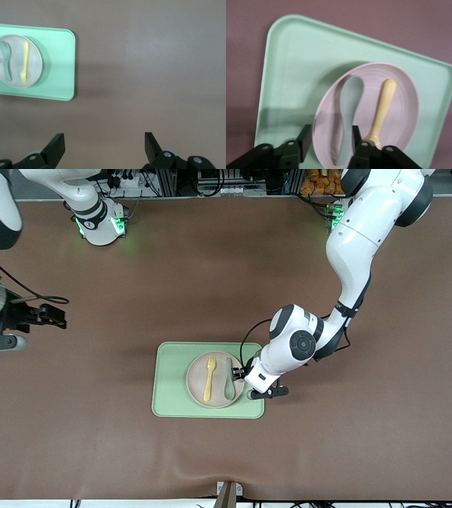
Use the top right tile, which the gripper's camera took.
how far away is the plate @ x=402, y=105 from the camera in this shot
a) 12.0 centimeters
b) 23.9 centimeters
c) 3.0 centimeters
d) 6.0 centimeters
b) 23.9 centimeters
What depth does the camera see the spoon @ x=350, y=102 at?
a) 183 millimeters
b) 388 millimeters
a) 183 millimeters
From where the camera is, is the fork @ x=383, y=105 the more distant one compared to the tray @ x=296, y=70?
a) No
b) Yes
b) Yes
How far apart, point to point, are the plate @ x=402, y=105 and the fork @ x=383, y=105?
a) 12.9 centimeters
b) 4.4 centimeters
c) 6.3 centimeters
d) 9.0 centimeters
b) 4.4 centimeters
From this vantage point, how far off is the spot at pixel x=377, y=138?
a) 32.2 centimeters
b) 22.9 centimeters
b) 22.9 centimeters
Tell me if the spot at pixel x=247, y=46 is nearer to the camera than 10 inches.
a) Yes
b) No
a) Yes
